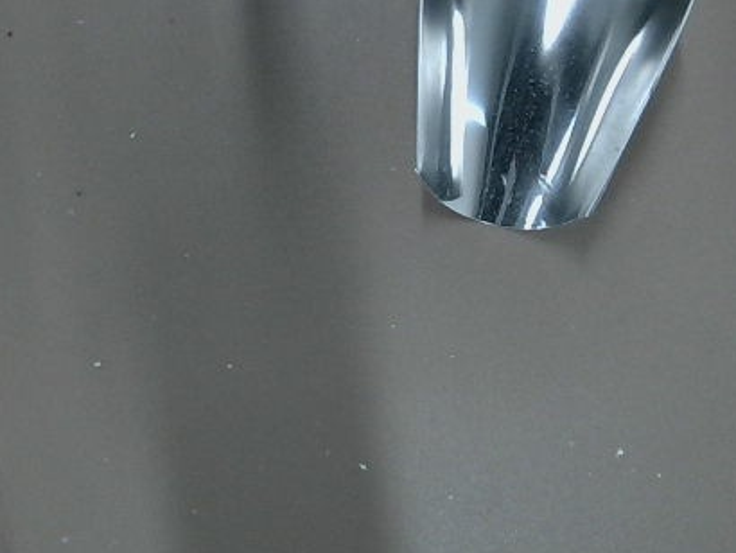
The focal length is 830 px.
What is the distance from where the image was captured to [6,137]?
347 mm

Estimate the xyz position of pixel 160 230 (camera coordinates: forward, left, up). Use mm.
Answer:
(343, 85, 19)

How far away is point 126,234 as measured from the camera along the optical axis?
344 mm

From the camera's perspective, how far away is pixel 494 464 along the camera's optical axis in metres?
0.34

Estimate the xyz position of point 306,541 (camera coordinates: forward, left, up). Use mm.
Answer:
(345, 25, -107)

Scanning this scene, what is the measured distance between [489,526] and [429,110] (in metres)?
0.17

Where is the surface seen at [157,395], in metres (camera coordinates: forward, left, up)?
(0.347, 0.087, -0.049)

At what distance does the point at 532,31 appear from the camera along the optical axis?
29.6 cm

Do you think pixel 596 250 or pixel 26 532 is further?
pixel 26 532

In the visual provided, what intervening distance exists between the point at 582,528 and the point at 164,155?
0.23 metres

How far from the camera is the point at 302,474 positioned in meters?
0.34

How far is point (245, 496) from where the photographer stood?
346 millimetres

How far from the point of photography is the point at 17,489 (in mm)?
356

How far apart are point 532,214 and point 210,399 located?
150 mm

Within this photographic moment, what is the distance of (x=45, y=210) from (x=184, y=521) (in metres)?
0.14

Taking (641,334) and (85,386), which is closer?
(641,334)

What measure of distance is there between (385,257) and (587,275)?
81 millimetres

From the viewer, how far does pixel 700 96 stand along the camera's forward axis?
12.47 inches

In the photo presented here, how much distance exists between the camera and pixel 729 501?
326 mm

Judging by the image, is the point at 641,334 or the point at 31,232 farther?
the point at 31,232

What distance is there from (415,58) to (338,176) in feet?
0.19
